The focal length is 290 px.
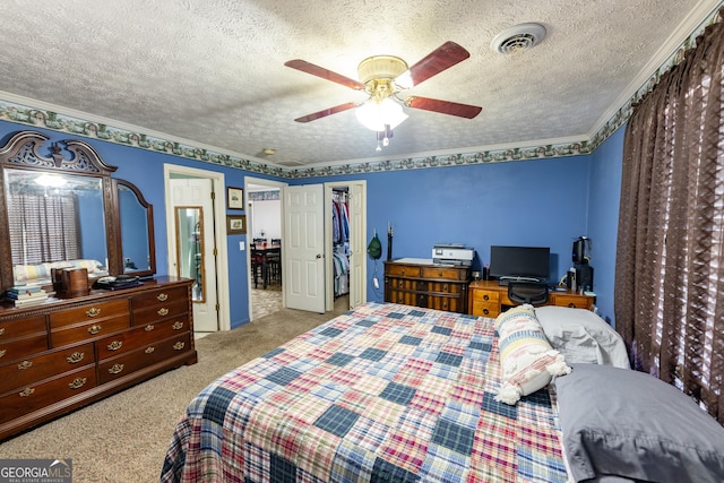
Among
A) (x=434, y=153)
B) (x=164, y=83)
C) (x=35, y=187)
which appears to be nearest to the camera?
(x=164, y=83)

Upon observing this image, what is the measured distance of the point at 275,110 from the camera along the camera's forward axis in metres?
2.38

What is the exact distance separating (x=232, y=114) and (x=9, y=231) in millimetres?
1848

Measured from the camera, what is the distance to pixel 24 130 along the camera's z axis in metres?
2.23

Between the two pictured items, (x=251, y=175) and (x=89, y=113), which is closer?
(x=89, y=113)

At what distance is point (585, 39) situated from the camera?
1.46m

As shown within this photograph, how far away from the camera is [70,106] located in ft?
7.79

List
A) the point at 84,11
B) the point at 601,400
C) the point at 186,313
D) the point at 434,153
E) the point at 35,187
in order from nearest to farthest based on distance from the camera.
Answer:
the point at 601,400 < the point at 84,11 < the point at 35,187 < the point at 186,313 < the point at 434,153

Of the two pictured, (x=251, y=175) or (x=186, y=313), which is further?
(x=251, y=175)

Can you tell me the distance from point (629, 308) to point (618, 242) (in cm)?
49

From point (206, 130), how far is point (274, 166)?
1653mm

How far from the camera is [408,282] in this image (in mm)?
3812

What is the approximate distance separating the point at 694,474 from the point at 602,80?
2.13m

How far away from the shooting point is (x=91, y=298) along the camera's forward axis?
2.26 metres

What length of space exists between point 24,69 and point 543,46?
3.01 metres

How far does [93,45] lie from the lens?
60.1 inches

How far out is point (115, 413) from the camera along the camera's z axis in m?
2.21

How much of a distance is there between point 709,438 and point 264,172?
4645 mm

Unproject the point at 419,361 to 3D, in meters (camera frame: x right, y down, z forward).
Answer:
(0.33, 0.69, 1.68)

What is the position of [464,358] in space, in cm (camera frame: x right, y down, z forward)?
(60, 69, 172)

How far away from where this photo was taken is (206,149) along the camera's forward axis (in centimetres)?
354

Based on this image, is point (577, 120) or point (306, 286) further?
point (306, 286)

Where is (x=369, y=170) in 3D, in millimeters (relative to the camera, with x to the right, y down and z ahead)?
(109, -1057, 4336)
